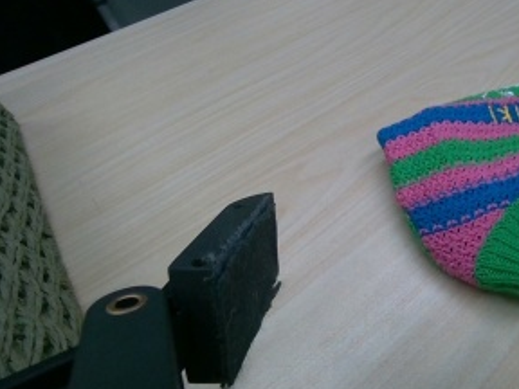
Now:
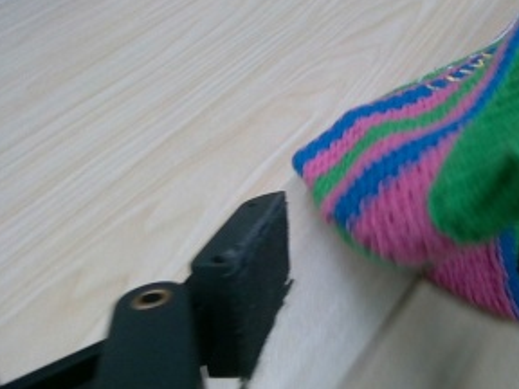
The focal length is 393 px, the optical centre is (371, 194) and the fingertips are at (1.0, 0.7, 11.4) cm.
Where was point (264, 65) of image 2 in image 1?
[392, 74]
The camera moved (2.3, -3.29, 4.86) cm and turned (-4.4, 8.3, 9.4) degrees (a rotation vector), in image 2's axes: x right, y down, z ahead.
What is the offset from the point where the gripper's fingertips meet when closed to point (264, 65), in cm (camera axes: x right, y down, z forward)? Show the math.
Match in image 1: (392, 74)
Lens distortion: small
Corrected for the turn = (392, 74) rotated by (4.4, -8.3, -9.4) degrees = (312, 42)
Parallax in x = 312 - 264 = 48 px
Pixels from centre = 312 - 371 = -59 px
Depth = (focal length × move right - pixels from centre × move ahead) / parallax = (393 × 2.3 - (-59) × 4.86) / 48 = (903.9 - (-286.74)) / 48 = 1190.64 / 48 = 24.8 cm
Right of the camera = (x - centre x) × depth / focal length = (264 - 371) × 24.8 / 393 = -6.8 cm
Down from the camera = (y - centre y) × depth / focal length = (65 - 194) × 24.8 / 393 = -8.1 cm
From the fingertips = (right, down, depth) - fingertips = (-6.8, -8.1, 24.8) - (1.0, 0.7, 11.4) = (-7.8, -8.8, 13.4) cm
Would closing now pinch that exact spot? no
